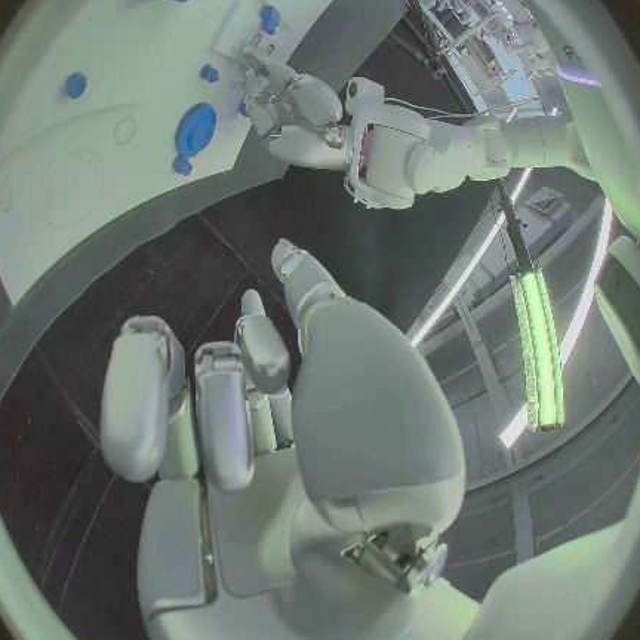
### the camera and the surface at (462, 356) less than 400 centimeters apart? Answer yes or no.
yes

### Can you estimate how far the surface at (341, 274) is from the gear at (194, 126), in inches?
36.8 inches or so.

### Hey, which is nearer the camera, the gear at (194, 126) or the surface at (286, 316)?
The gear at (194, 126) is closer to the camera.

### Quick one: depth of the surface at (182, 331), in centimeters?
Somewhere near 67.0 centimeters.

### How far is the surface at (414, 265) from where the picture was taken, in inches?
The surface at (414, 265) sits about 44.3 inches away.

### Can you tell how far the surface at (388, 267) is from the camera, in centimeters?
Somewhere near 110.3 centimeters.

